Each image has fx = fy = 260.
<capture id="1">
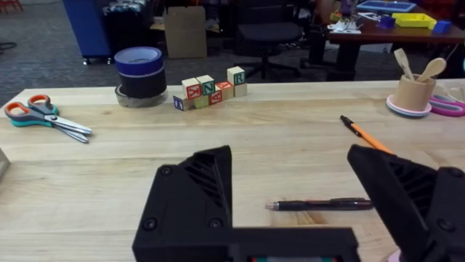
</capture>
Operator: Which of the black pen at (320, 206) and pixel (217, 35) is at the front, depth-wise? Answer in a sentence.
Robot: That's the black pen at (320, 206).
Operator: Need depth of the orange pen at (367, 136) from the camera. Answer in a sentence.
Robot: That's 469 mm.
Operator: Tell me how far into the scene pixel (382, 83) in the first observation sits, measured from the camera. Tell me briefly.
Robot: Around 649 mm.
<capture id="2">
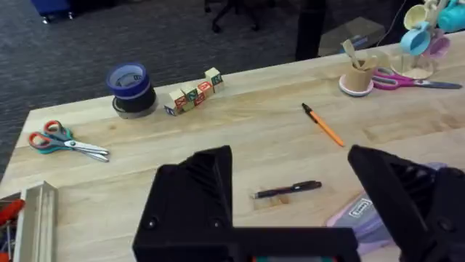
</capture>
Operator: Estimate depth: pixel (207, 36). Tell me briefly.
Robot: Estimated at 2407 mm.
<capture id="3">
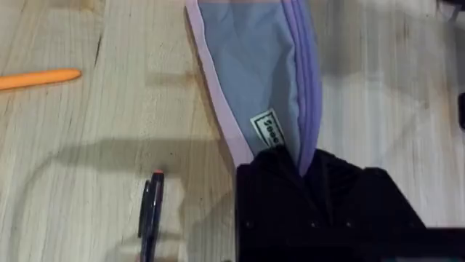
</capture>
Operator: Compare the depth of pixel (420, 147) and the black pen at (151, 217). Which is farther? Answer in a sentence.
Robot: Pixel (420, 147) is deeper.
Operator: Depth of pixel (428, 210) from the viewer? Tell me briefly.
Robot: 291 mm from the camera.
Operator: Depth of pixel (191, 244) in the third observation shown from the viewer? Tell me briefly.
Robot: 232 mm.
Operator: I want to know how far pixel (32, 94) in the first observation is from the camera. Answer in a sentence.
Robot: It's roughly 625 mm from the lens.
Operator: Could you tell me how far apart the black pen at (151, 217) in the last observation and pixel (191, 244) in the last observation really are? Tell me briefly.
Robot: About 42 mm.
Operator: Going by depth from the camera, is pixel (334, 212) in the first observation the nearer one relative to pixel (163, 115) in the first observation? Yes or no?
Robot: yes
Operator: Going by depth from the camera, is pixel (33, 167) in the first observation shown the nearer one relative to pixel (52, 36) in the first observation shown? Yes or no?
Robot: yes
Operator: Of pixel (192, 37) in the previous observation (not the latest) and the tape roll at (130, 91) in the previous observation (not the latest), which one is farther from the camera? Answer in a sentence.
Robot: It would be pixel (192, 37) in the previous observation (not the latest).
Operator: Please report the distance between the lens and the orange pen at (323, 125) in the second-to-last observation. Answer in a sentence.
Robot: It's 608 mm away.
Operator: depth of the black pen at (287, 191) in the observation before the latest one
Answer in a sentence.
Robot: The camera is 523 mm from the black pen at (287, 191) in the observation before the latest one.
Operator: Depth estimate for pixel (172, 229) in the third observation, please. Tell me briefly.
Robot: 230 mm from the camera.
